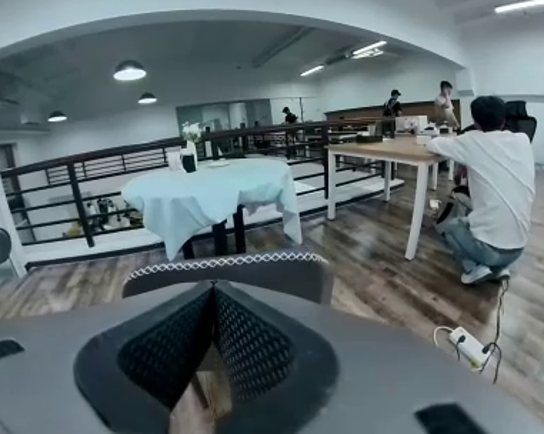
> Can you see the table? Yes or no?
yes
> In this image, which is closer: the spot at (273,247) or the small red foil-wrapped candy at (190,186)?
I can't find the small red foil-wrapped candy in this picture.
